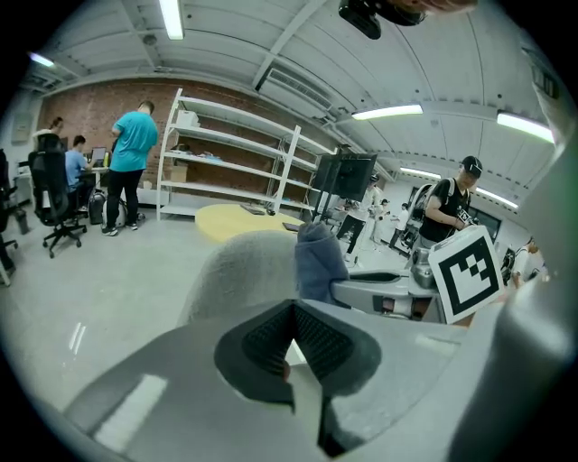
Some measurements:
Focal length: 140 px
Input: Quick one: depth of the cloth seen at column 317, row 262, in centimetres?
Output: Approx. 16.9 cm.
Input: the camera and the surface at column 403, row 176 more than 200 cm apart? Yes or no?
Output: Yes.
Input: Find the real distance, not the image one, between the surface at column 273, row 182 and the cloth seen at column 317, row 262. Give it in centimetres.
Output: Approx. 288.4 cm.
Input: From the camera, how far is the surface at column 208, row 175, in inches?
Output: Approx. 87.1 in.
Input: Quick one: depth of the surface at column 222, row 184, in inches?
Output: Approx. 94.6 in.
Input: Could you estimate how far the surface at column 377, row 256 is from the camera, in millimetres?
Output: Approx. 2884 mm.
